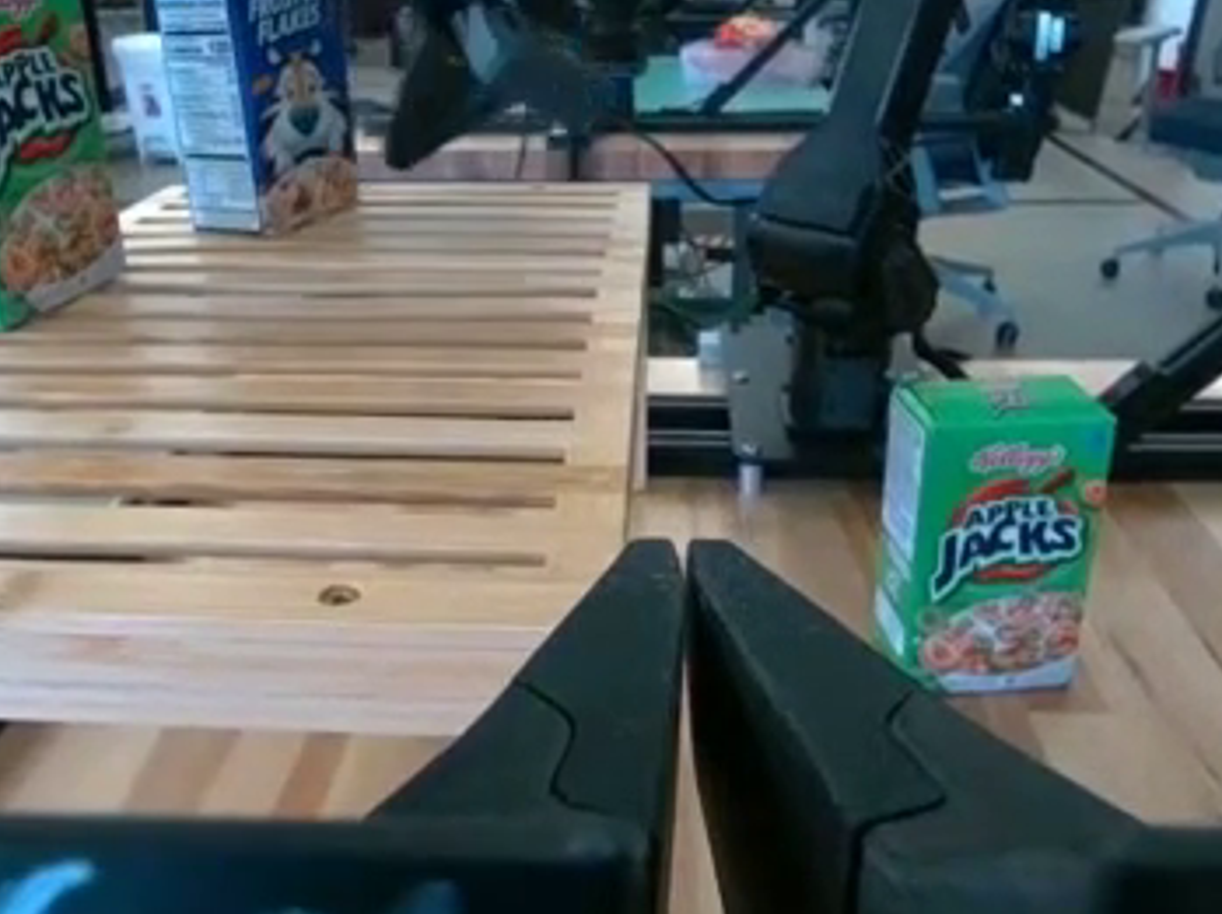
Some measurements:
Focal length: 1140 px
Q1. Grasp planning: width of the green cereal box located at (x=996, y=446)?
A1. 7.9 centimeters

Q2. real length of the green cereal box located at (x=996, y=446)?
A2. 12.7 centimeters

